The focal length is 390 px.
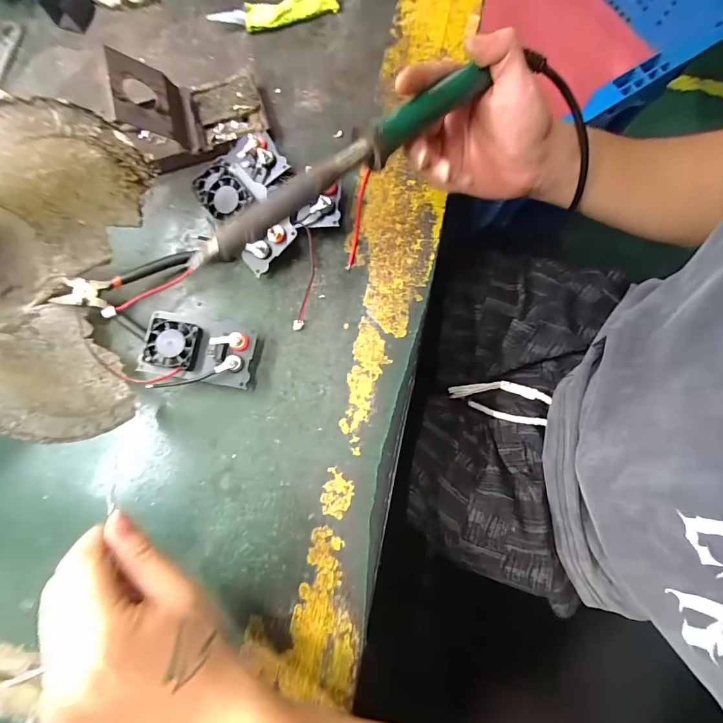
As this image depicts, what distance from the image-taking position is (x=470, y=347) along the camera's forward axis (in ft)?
1.640

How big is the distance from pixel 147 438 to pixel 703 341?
0.449m

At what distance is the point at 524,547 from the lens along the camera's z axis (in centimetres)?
38.7

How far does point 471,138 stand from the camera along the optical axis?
31.7 cm

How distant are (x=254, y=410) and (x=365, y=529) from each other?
0.141 m

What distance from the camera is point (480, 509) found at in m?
0.401

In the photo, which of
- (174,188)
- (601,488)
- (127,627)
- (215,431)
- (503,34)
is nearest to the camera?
(127,627)

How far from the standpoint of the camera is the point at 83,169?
280 millimetres

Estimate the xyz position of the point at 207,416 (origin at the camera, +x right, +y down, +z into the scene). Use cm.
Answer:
(-13.8, 4.9, 35.2)

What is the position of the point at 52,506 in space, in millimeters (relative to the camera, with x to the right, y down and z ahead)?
(-262, 122, 332)

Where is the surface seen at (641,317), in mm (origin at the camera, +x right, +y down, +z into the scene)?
(253, -40, 354)

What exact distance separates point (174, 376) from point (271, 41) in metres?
0.369

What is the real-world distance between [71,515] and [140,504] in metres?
0.057

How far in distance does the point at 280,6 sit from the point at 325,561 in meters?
0.536

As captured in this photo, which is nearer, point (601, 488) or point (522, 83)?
point (522, 83)

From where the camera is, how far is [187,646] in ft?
0.701

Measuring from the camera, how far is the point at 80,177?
11.40 inches

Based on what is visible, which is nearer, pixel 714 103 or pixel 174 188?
pixel 174 188

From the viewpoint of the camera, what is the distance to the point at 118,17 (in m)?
0.430

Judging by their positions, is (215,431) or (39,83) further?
(39,83)

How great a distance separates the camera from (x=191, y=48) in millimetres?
419

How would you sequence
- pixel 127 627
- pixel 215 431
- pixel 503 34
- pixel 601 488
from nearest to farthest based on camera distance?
1. pixel 127 627
2. pixel 503 34
3. pixel 601 488
4. pixel 215 431

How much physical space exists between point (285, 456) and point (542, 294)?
13.61 inches
